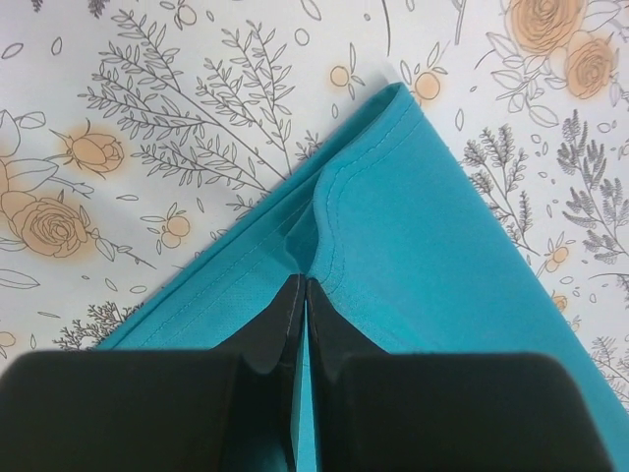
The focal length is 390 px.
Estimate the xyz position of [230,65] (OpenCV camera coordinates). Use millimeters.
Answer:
(-31, -70, 155)

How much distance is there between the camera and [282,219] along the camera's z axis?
18.1 cm

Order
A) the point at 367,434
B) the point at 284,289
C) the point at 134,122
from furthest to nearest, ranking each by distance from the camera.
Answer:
the point at 134,122 → the point at 284,289 → the point at 367,434

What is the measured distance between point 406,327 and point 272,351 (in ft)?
0.502

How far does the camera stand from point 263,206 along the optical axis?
17.9 centimetres

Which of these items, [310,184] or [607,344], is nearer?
[310,184]

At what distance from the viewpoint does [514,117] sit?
7.51 inches

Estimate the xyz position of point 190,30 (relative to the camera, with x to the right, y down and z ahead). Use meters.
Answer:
(-0.045, -0.081, 0.148)

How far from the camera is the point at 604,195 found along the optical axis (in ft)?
0.727

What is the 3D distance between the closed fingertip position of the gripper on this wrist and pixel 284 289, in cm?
2.4

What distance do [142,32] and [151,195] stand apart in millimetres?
63

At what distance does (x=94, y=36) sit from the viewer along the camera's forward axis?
142mm

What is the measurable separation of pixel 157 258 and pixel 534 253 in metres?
0.209

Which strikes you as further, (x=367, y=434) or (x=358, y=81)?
(x=358, y=81)

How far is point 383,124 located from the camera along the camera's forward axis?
0.557 ft

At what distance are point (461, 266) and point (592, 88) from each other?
0.365 feet

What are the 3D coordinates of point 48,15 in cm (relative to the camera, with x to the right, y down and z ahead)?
(-9.3, -8.0, 13.7)

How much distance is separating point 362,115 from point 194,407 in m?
0.162

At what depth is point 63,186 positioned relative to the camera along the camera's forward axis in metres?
0.158

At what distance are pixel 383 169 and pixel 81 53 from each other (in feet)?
0.433

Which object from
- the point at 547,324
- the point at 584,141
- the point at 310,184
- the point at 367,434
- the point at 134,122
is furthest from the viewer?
the point at 547,324

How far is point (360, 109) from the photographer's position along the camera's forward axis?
0.567ft

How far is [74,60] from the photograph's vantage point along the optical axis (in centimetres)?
14.3

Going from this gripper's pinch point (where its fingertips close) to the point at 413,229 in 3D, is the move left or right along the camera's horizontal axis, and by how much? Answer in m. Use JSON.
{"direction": "right", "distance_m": 0.055}

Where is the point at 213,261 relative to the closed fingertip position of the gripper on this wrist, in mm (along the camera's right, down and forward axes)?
(-43, -8, 33)

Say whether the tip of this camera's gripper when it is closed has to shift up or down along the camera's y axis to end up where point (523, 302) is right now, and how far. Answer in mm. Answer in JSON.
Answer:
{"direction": "down", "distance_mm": 20}

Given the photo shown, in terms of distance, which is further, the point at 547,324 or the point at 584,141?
the point at 547,324
